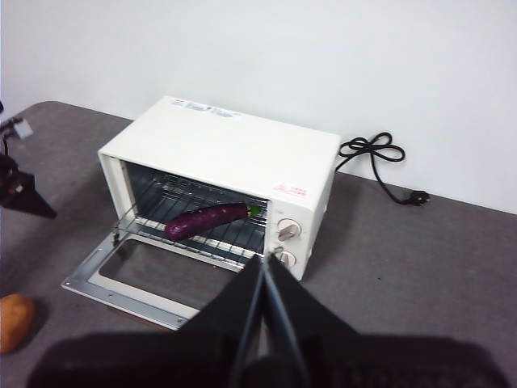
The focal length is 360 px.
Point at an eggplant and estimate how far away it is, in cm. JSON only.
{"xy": [189, 224], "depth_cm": 59.4}
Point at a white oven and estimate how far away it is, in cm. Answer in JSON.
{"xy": [189, 155], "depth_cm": 59.2}
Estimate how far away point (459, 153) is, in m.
0.79
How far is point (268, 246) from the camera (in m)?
0.60
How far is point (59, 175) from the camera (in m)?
0.84
